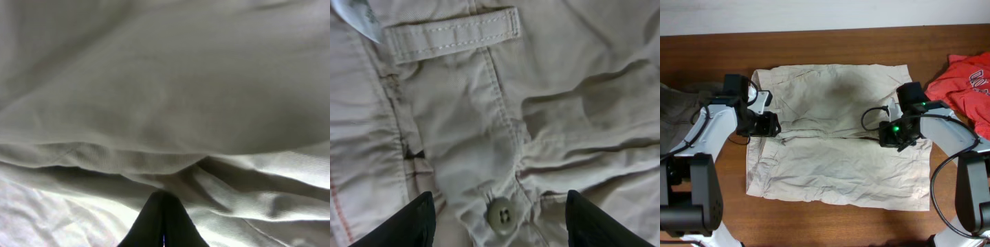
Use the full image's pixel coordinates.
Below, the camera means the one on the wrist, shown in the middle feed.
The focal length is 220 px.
How much distance separates the camera from point (507, 68)?
Answer:
12.5 centimeters.
Tell me how far into the scene point (484, 46) sits, measured from the camera.
Answer:
11.9 centimeters.
Which object has the greater depth, point (626, 52) or point (581, 221)?
Answer:
Point (626, 52).
In terms of distance from the camera, does point (371, 189) exceed point (616, 41)?
Answer:
No.
Next, the distance between point (484, 46) and point (616, 41).
Answer:
8.8 centimeters.
Checking: how far is point (371, 189) from point (581, 221)?
Answer:
10.6 centimeters.
Depth estimate for point (607, 228), please.
Answer:
6.1 centimeters.
What is the direct line distance between point (626, 52) and point (607, 228)?
Answer:
12.6 centimeters.
